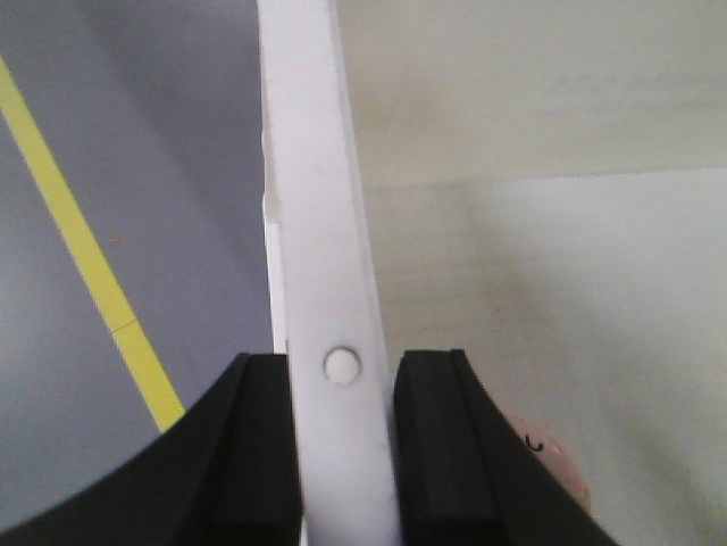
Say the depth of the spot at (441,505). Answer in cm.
7.3 cm or so.
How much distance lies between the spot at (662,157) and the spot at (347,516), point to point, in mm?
roughly 359 mm
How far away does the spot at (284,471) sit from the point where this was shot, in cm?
Roughly 8.1 cm.
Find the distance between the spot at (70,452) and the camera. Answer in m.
Estimated at 1.036 m.
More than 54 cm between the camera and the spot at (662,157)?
No.
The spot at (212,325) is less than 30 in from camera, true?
No.
